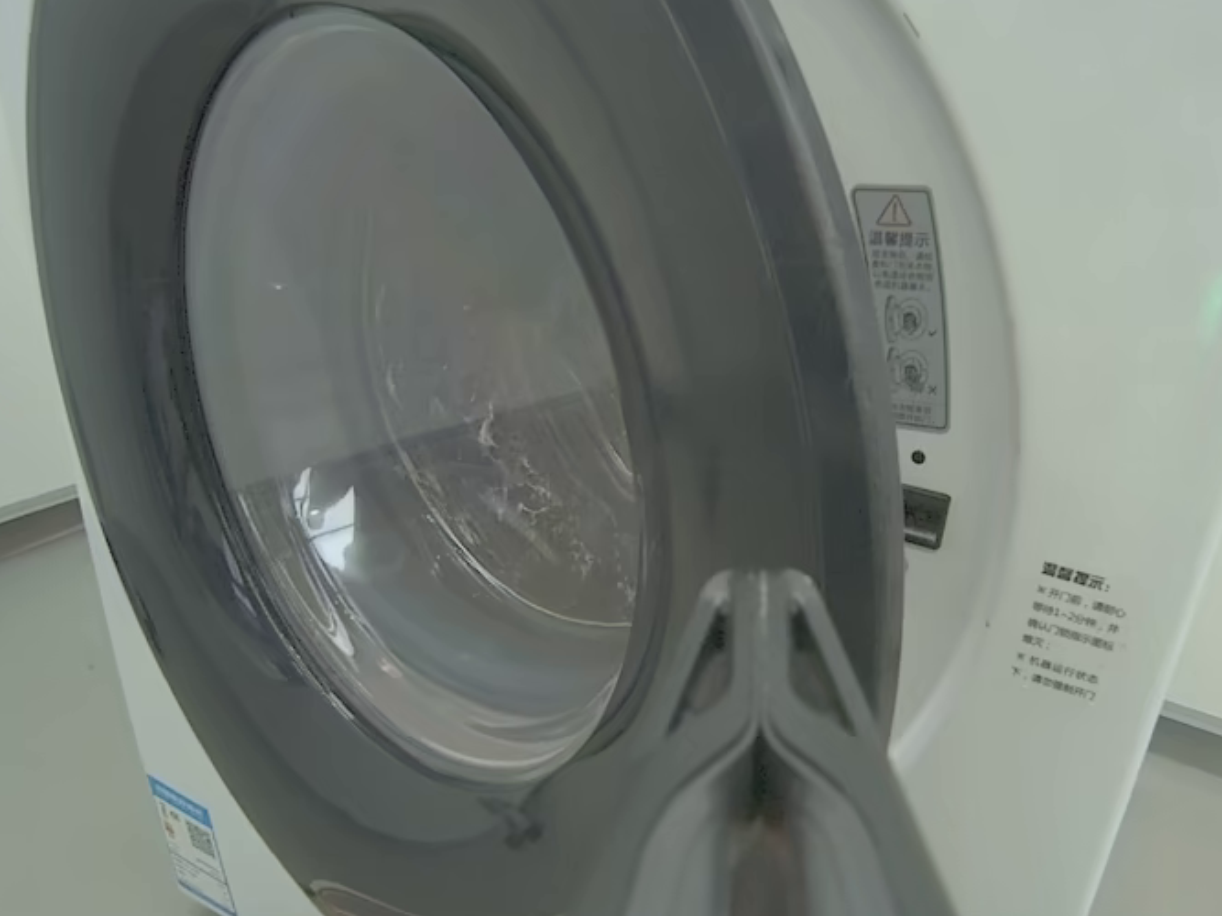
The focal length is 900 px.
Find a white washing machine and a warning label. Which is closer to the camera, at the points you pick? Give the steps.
White washing machine: at (675, 220), depth ~ 16.6 cm
Warning label: at (894, 207), depth ~ 26.4 cm
Compare the depths: 16.6 < 26.4
Answer: white washing machine
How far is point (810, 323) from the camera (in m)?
0.156
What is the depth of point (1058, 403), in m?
0.250
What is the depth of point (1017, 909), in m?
0.314
